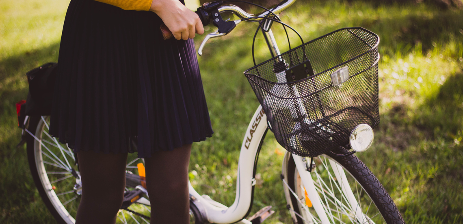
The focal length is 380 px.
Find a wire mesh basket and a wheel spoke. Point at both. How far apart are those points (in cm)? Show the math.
Wire mesh basket: pixel (320, 91), depth ~ 87.0 cm
Wheel spoke: pixel (55, 141), depth ~ 158.0 cm
Offset in the image plane ~ 95.3 cm
Depth offset = 158.0 - 87.0 = 71.0 cm
Total distance = sqrt(offset in the image plane**2 + depth offset**2) = sqrt(95.3**2 + 71.0**2) = 118.8 cm
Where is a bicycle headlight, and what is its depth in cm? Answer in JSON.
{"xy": [361, 137], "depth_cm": 90.9}
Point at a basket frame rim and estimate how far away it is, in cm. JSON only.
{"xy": [313, 40], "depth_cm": 100.9}
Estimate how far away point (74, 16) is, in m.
0.954
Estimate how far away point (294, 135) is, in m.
0.966
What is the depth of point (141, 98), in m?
0.979
